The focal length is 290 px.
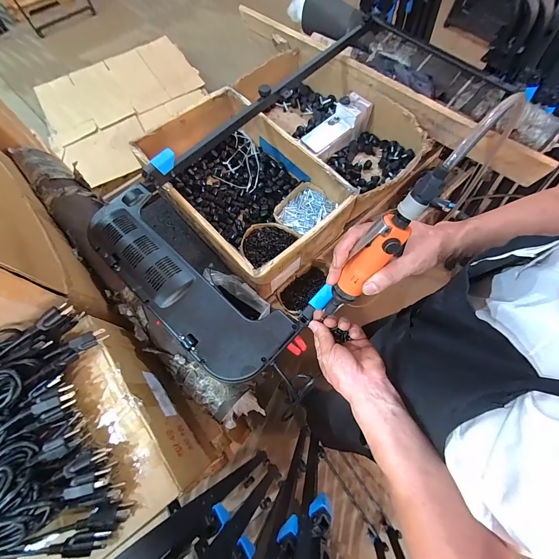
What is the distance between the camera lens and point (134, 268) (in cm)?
56.4

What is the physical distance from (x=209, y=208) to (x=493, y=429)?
81.9 centimetres

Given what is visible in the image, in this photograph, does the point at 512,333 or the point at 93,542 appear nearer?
the point at 512,333

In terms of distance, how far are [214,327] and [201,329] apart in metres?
0.024

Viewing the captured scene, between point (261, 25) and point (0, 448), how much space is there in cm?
133.4

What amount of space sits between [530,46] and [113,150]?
190.9 centimetres

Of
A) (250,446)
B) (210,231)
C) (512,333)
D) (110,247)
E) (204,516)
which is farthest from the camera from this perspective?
(250,446)

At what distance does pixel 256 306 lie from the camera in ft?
2.236

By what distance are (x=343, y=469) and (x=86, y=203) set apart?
133.0 centimetres

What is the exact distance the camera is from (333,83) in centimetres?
96.6

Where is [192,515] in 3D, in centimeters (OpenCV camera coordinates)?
(-12.9, 35.2, 43.0)

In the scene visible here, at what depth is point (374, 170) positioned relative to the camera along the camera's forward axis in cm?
92.3

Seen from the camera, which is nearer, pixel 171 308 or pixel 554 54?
pixel 171 308

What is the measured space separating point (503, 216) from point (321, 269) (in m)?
0.482

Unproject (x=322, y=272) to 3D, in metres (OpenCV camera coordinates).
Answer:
(0.122, -0.019, 0.824)

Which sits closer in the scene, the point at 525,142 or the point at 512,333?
the point at 512,333

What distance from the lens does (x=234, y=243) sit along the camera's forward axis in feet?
2.653

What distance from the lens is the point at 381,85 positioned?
870 mm

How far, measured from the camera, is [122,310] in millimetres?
582

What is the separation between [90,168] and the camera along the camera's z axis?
1654 mm

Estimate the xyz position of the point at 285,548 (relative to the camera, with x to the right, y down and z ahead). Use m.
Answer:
(0.009, 0.413, 0.442)

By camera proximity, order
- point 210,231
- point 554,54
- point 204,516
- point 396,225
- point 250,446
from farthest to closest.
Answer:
point 250,446 → point 554,54 → point 210,231 → point 204,516 → point 396,225

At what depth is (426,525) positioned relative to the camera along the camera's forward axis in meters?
0.311
